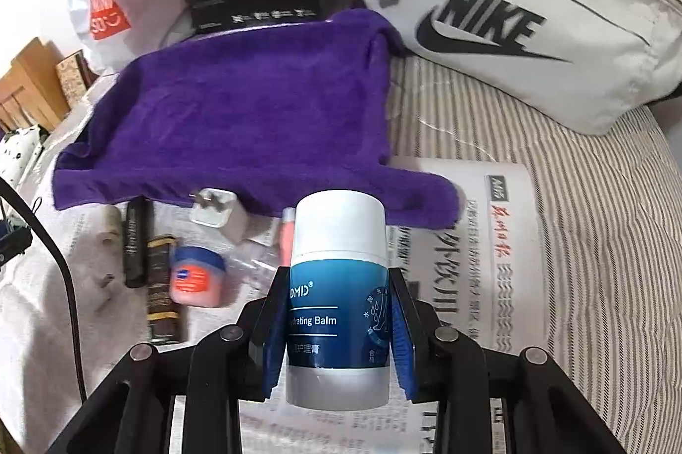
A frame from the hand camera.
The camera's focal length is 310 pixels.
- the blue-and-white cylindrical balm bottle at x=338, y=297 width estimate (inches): 1.3
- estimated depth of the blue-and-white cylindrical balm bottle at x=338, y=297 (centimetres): 9.0
